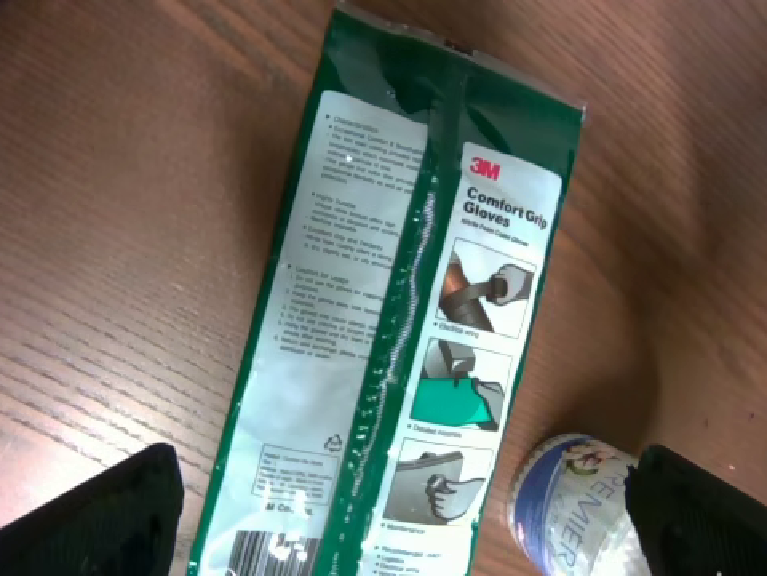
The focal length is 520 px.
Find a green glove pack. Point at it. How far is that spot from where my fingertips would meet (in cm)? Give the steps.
Where the fingertips would meet: at (400, 472), depth ≈ 9.5 cm
Green glove pack: at (374, 399), depth ≈ 23.6 cm
Ahead = object depth − fingertip depth = 23.6 − 9.5 = 14.1 cm
Right of the fingertips ≈ -1.3 cm
Down from the fingertips ≈ 1.6 cm
Total distance = √(ahead² + right² + down²) = √(14.1² + (-1.3)² + 1.6²) = 14.2 cm
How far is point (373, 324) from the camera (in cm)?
23.7
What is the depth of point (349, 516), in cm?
23.4
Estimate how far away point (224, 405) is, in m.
0.23
